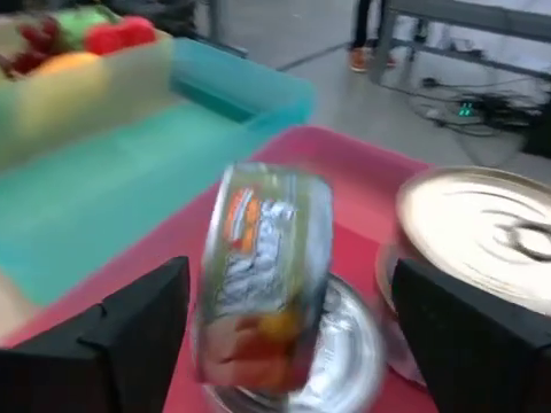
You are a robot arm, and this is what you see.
Range to the can near (x=263, y=275)? Roughly is fine.
Answer:
104 millimeters
Estimate how far from the lens the flat tin near (x=344, y=356) is. Roughly is fine.
Answer:
161 millimeters
Is the distance from the camera to the surface at (x=84, y=212) smaller than the distance from the camera to the surface at (x=442, y=53)? True or false?
Answer:
true
Depth comparison between the surface at (x=64, y=256) and the surface at (x=137, y=162): which is farther?
Answer:
the surface at (x=137, y=162)
Range to the surface at (x=429, y=115)? Roughly is fine.
Answer:
2220 millimeters
Let me know the depth of the surface at (x=372, y=116). Roughly is fine.
Answer:
2191 millimeters
From the camera, how far is the surface at (x=48, y=251)? Roughly is fine.
Answer:
181 millimeters
Kindly provide the distance between the surface at (x=372, y=116) and the flat tin near (x=344, y=356). Roughly is fine.
Answer:
2178 millimeters
